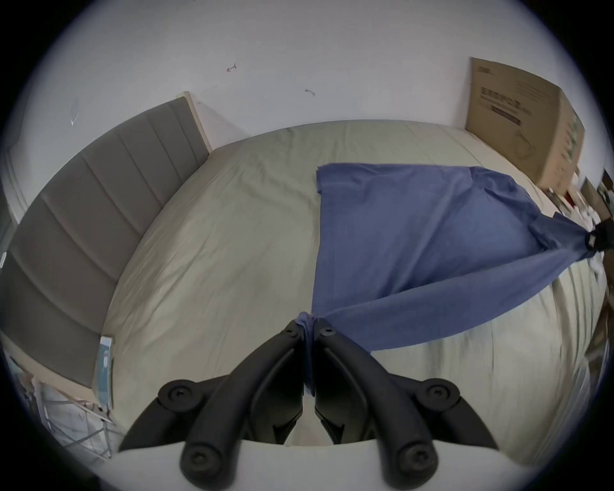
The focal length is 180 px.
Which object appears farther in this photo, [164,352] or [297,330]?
[164,352]

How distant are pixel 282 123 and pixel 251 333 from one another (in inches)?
35.71

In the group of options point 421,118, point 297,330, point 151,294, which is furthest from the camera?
point 421,118

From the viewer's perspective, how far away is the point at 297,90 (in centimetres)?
63.6

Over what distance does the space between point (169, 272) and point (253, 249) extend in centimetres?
19.2

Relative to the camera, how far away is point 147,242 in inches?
15.27

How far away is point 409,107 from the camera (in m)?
0.646

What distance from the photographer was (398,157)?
424mm

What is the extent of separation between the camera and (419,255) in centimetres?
22.9

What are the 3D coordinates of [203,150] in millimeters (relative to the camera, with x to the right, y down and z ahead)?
(-515, -479, 727)

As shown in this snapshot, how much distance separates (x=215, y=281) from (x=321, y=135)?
61.8cm

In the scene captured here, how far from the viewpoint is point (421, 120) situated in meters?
0.688

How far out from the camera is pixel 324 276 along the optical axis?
0.782ft

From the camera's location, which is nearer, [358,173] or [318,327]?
[318,327]

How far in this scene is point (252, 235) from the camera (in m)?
0.314

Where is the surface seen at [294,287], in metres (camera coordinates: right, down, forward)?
(-0.018, 0.054, 0.237)

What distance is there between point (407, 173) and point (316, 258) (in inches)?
11.63

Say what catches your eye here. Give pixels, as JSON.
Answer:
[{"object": "grey padded headboard", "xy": [75, 233]}]
